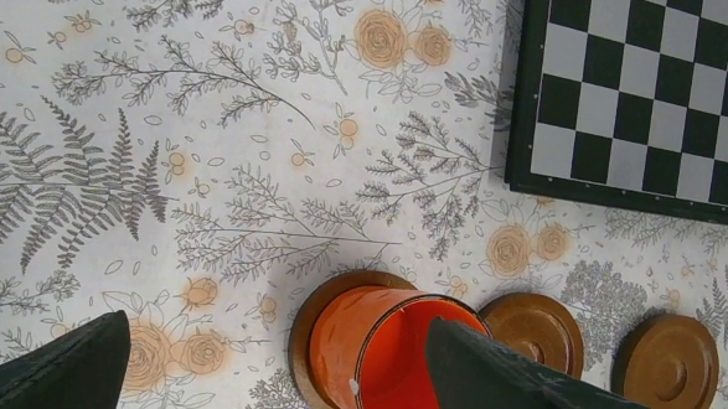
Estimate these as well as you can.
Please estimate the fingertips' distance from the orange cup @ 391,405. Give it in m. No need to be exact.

0.22 m

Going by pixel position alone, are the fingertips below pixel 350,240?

yes

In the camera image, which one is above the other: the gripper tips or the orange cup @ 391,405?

the gripper tips

